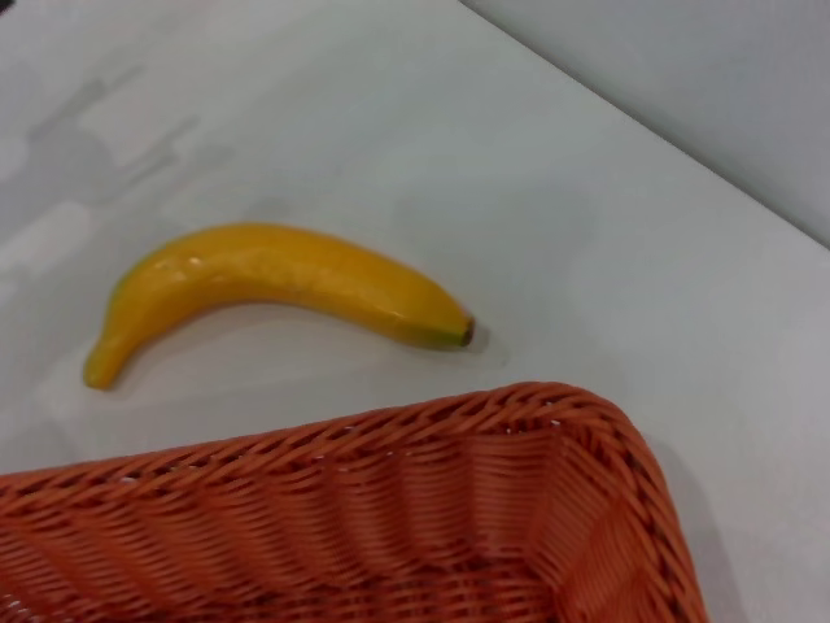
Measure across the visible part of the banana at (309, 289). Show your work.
True span ~ 15.8 cm
Edges: (107, 314), (426, 276)
Span in pixels = sqrt((426 - 107)**2 + (314 - 276)**2) = 321 px
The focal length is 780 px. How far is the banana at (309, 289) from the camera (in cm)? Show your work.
Depth = focal length * true span / span in pixels = 780 * 15.8 / 321 = 38.4 cm
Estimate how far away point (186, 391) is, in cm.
38.9
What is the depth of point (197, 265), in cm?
38.6
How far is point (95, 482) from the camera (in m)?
0.280
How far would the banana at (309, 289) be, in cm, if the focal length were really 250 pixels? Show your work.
Depth = focal length * true span / span in pixels = 250 * 15.8 / 321 = 12.3 cm
